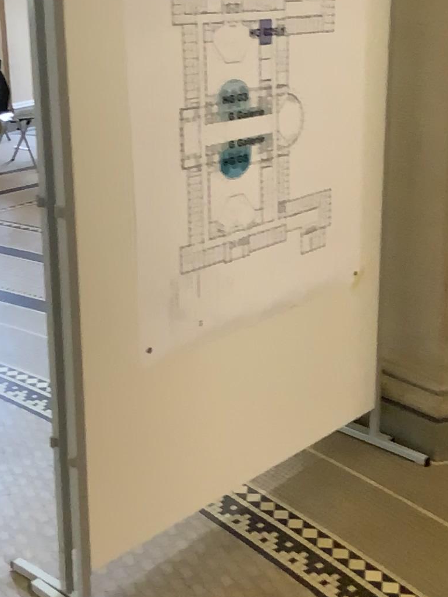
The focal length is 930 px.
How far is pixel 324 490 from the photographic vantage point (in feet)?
9.53

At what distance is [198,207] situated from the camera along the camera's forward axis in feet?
7.55

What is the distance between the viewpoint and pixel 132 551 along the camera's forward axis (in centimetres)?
254

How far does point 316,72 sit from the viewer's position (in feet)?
8.28

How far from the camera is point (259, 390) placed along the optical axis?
267cm

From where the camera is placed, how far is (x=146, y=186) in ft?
7.12

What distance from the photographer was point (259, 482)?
2939 millimetres

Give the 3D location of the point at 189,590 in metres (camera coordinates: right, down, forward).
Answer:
(-0.09, 0.75, 2.46)

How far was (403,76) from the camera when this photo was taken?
112 inches

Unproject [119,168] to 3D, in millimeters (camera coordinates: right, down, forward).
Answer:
(-237, -297, 2113)

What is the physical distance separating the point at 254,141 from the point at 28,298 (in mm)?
2503

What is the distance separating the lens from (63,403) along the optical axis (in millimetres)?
2184

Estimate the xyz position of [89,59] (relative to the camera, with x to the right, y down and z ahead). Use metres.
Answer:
(-0.29, -0.51, 1.96)

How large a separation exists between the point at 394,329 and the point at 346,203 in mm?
552
